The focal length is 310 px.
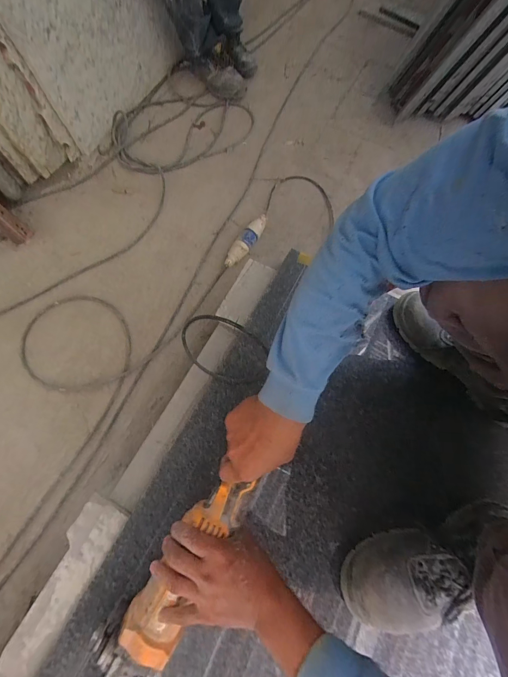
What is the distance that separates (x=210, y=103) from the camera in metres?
1.114

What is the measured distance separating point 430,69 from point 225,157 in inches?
30.84

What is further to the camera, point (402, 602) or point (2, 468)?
point (2, 468)

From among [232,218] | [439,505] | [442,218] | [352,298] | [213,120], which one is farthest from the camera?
[213,120]

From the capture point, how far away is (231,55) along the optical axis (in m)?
1.058

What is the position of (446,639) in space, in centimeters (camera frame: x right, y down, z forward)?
(28.6, 44.4, 50.4)

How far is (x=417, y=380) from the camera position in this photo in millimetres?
620

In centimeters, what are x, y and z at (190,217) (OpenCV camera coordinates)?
(-20.0, -38.5, 92.1)

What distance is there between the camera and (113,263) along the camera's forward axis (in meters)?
0.851

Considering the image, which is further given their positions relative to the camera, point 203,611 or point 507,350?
point 203,611

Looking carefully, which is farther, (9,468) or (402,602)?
(9,468)

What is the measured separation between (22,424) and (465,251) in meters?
0.873

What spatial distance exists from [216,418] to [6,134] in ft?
3.210

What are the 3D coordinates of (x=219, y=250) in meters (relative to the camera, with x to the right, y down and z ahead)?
(-0.104, -0.265, 0.876)

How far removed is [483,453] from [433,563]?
245 mm

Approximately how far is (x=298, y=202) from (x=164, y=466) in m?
0.859

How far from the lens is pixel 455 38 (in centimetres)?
94.9

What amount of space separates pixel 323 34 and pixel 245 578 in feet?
6.855

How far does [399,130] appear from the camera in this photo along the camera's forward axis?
116.3 cm

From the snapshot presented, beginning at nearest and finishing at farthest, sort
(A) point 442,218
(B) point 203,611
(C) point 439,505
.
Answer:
(A) point 442,218, (B) point 203,611, (C) point 439,505

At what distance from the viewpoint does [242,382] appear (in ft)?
1.937

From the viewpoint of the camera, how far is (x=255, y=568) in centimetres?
37.3

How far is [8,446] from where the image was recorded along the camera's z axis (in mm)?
678
